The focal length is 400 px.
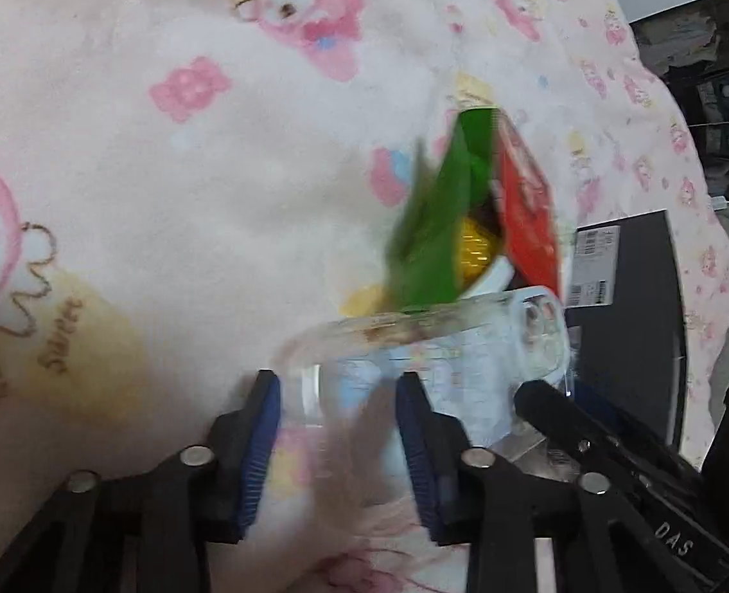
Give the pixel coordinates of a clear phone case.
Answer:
[435, 352]

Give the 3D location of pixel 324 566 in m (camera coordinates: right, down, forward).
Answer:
(-0.013, 0.099, 0.120)

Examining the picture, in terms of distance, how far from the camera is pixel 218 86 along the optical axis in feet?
0.409

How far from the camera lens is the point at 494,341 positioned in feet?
0.531

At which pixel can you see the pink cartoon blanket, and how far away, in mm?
(114,152), 97 mm

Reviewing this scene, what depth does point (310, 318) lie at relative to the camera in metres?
0.144

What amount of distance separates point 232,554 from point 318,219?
0.126 m

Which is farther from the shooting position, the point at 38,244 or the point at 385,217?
the point at 385,217

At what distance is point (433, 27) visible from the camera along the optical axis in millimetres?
214

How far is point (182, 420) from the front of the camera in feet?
0.345

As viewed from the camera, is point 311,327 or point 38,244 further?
point 311,327

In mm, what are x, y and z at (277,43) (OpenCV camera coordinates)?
(-36, -111, 144)

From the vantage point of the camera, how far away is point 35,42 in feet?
0.237

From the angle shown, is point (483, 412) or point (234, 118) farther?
point (483, 412)

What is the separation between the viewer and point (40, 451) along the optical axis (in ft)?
0.249

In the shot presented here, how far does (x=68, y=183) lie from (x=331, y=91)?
0.121 m

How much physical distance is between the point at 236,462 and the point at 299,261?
8.2cm

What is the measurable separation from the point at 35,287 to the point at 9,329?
14mm

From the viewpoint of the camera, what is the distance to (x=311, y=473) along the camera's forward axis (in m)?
0.126
